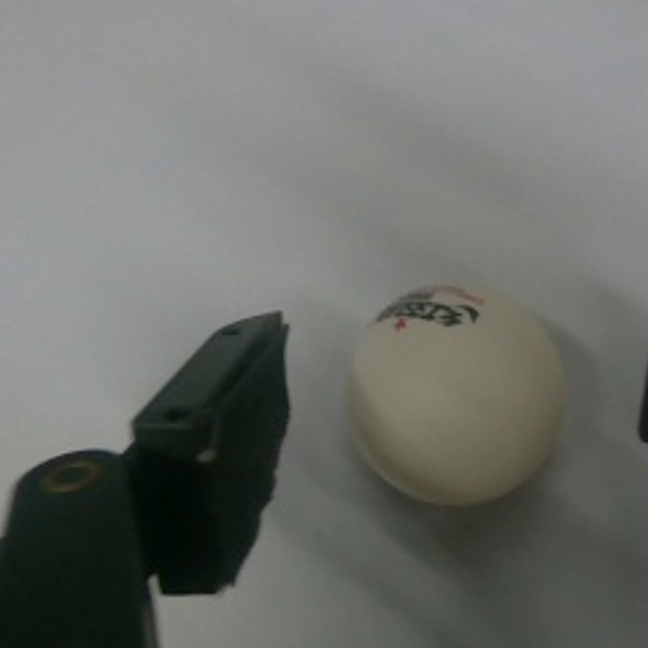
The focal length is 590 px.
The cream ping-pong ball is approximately 0.04 meters in width.
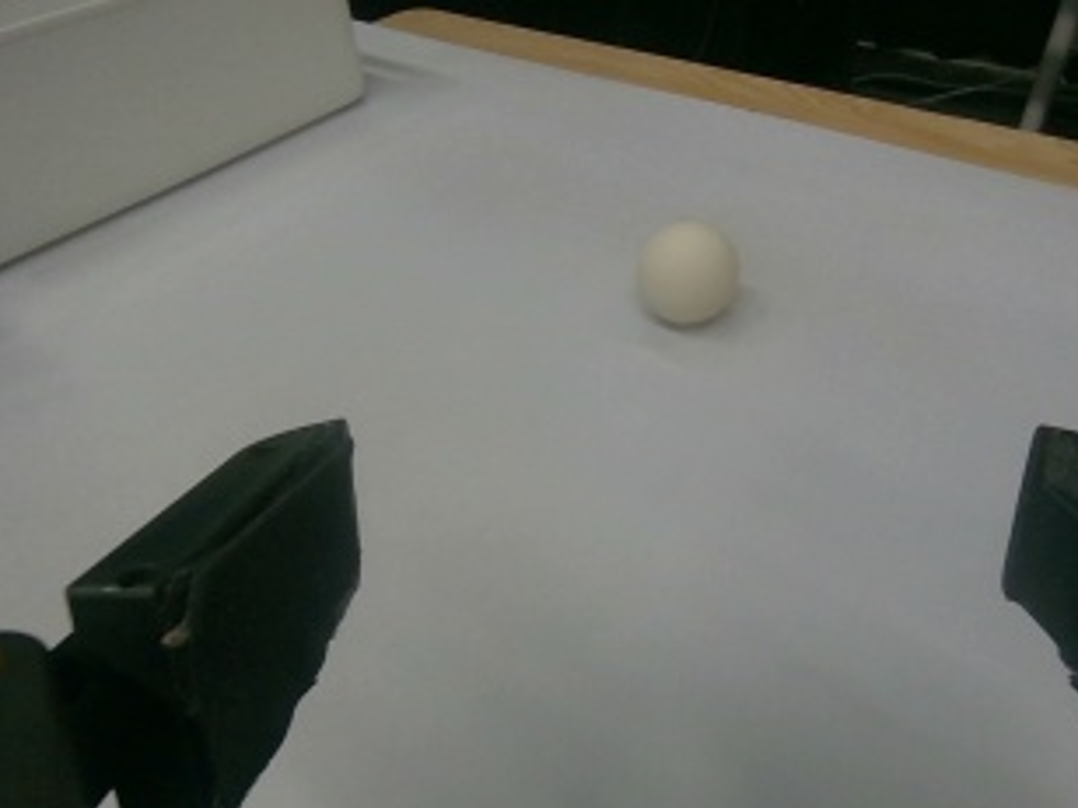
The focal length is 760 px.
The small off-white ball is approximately 0.04 meters in width.
